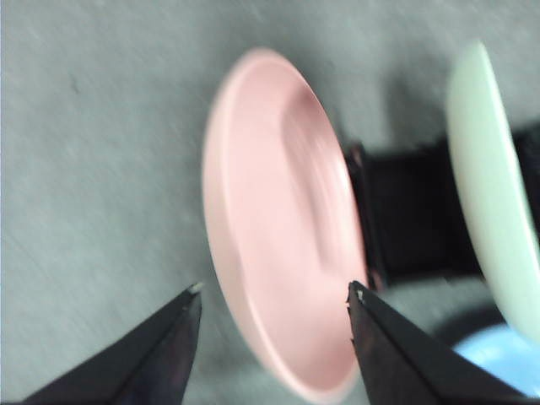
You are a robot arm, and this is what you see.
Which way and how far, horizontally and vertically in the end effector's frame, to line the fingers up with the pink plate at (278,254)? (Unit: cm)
The gripper should go 0.1 cm right and 4.7 cm down.
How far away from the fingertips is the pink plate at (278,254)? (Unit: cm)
It measures 12.5 cm.
